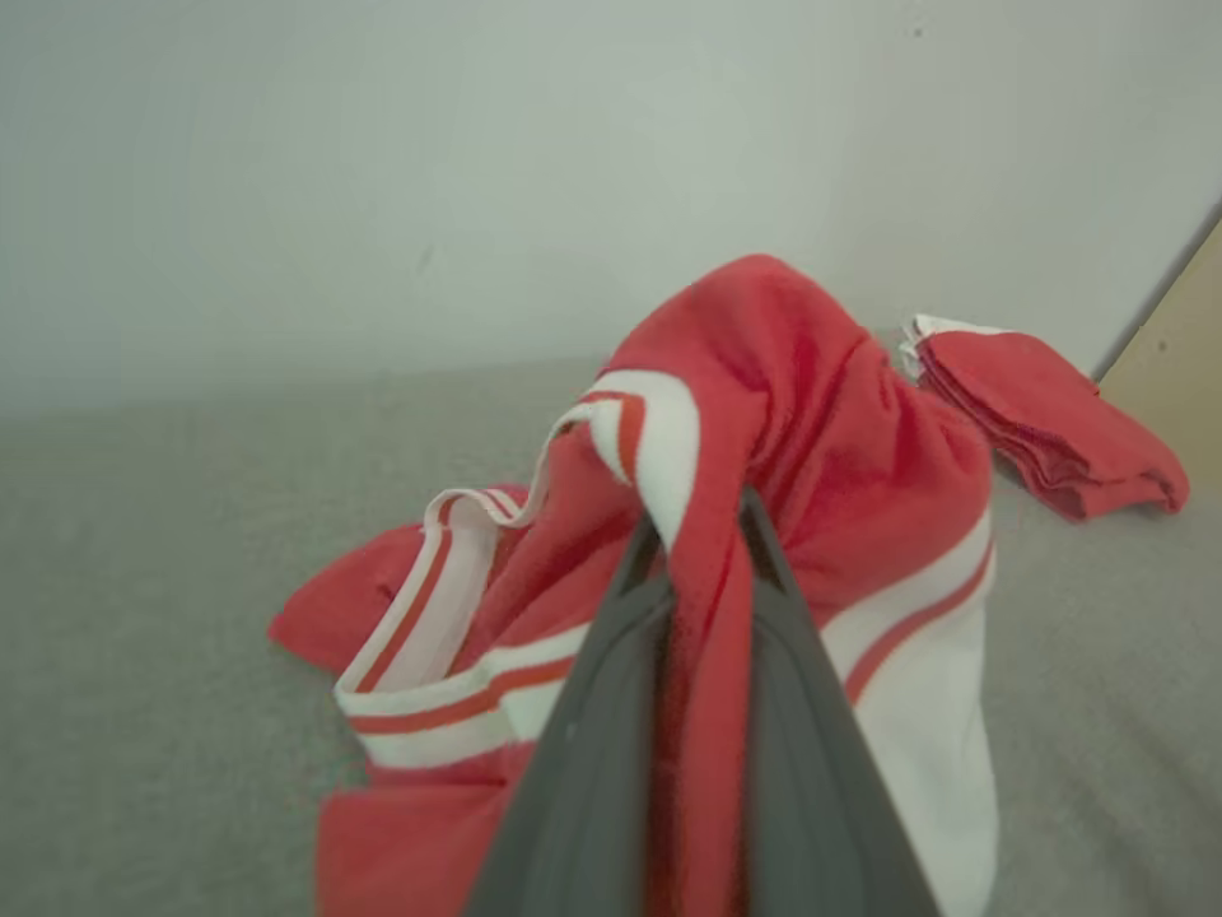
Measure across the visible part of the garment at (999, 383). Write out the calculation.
Physical span ≈ 16.7 cm
Endpoints: (921, 316), (1137, 502)
Span in the image = √((1137 − 921)² + (502 − 316)²) = 285 px
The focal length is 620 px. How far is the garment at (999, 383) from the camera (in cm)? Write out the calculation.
Distance = focal length × physical span / span in the image = 620 × 16.7 / 285 = 36.3 cm
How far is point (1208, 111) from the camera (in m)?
0.773
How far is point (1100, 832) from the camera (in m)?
0.207
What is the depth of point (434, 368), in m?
0.461
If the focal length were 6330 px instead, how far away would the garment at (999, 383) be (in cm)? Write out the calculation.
Distance = focal length × physical span / span in the image = 6330 × 16.7 / 285 = 370.9 cm
